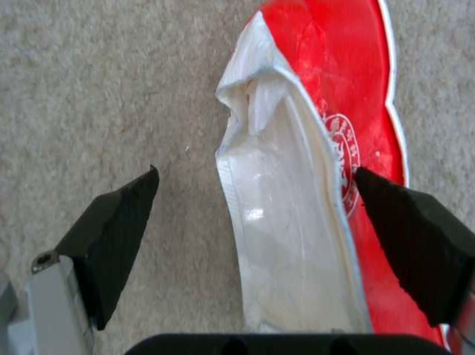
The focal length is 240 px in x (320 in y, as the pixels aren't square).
What's the camera depth reading for the point at (x=437, y=273)? In millimeters, please. Number only.
79
I want to know how far the point at (x=388, y=148) is from the camera. In millimeters, please. Number only.
133
Work out how far the red-and-white wrapper at (x=356, y=73) is from the camera's viewpoint. In millimeters, please. Number only.
128
how far away is the red-and-white wrapper at (x=356, y=73) from the point at (x=138, y=319)
In millimeters, please. Number only.
158
